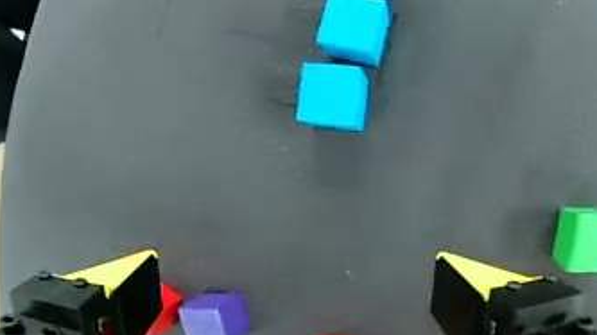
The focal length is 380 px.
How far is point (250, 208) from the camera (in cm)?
22.6
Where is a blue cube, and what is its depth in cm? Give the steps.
Location: (332, 90)
Edges: (300, 91), (366, 100)
Size in the image = √((366 − 300)² + (100 − 91)²) = 67 px
True size ≈ 3.3 cm
Depth = focal length × true size ÷ size in the image = 380 × 3.3 ÷ 67 = 18.7 cm
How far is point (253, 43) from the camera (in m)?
0.235
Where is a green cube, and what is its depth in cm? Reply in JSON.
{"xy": [587, 242], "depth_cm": 13.8}
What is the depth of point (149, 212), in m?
0.249
